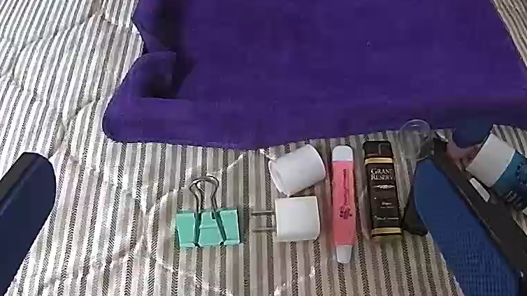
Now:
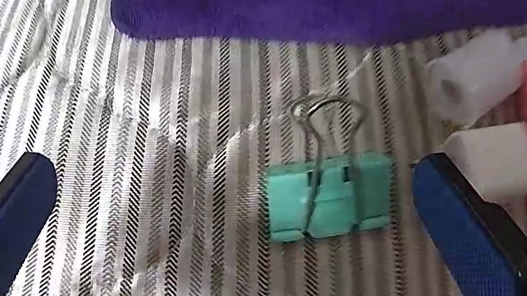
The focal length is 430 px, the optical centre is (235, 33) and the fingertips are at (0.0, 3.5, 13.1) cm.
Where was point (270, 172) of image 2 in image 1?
[179, 213]
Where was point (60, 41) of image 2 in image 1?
[72, 139]
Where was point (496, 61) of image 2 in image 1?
[310, 161]
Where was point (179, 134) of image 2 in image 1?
[137, 193]
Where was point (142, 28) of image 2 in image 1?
[119, 137]
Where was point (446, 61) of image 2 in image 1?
[278, 161]
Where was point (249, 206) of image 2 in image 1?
[170, 230]
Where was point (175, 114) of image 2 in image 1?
[136, 183]
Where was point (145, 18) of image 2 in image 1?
[120, 131]
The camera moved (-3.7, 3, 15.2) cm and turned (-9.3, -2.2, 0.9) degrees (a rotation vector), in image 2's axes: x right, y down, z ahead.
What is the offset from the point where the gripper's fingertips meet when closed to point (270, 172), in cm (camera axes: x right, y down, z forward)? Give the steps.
Match in image 1: (179, 213)
Lens distortion: too large to triangulate
Estimated depth ≈ 14.0 cm
Right of the camera ≈ 1.2 cm
Down from the camera ≈ 4.7 cm
Offset = (right, down, depth) - fingertips = (1.2, 4.7, 14.0) - (0.0, 3.5, 13.1) = (1.2, 1.2, 0.9) cm
Between the fingers? maybe
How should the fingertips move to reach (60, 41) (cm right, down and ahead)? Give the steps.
Match in image 1: (72, 139)
Lens distortion: too large to triangulate
Estimated depth ≈ 18.7 cm
Right of the camera ≈ -8.1 cm
Down from the camera ≈ 0.4 cm
Offset = (right, down, depth) - fingertips = (-8.1, 0.4, 18.7) - (0.0, 3.5, 13.1) = (-8.1, -3.1, 5.6) cm
Between the fingers? no
